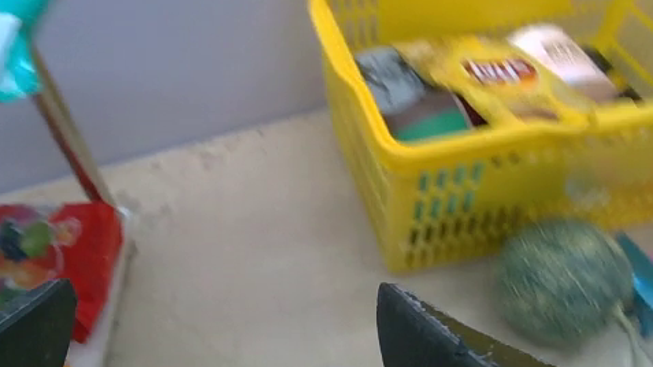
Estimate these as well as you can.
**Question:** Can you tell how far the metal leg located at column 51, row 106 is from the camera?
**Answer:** approximately 46.1 centimetres

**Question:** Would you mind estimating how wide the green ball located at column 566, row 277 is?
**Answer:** approximately 11.7 centimetres

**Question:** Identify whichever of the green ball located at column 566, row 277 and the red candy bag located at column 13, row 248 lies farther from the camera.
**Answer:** the red candy bag

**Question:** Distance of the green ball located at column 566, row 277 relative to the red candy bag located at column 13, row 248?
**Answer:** approximately 51.5 centimetres

